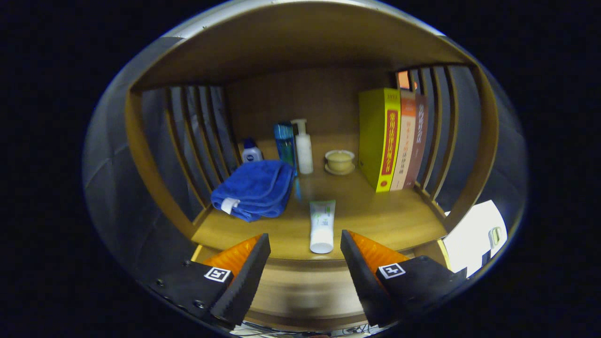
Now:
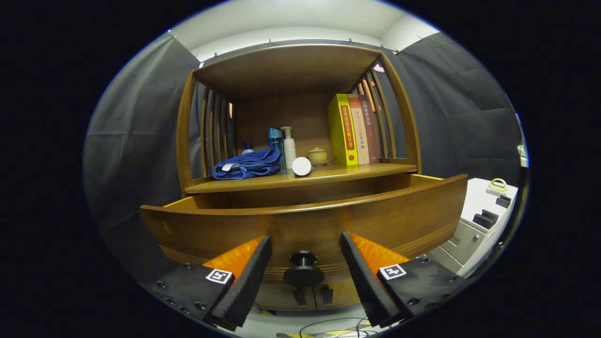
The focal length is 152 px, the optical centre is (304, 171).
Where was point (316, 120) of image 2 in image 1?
[341, 109]
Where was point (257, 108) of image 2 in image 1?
[255, 89]
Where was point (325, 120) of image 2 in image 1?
[354, 109]
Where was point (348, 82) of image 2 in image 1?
[398, 64]
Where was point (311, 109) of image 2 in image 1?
[336, 92]
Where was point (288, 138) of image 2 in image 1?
[302, 135]
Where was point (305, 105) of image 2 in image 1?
[328, 85]
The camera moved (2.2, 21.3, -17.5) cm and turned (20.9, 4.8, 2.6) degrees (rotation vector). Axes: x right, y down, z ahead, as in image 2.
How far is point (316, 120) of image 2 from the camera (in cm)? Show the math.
In image 1: (341, 109)
Lens distortion: too large to triangulate
Depth by eye ≈ 67.4 cm
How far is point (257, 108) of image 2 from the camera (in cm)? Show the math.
In image 1: (255, 89)
Lens distortion: too large to triangulate
Depth by eye ≈ 66.2 cm
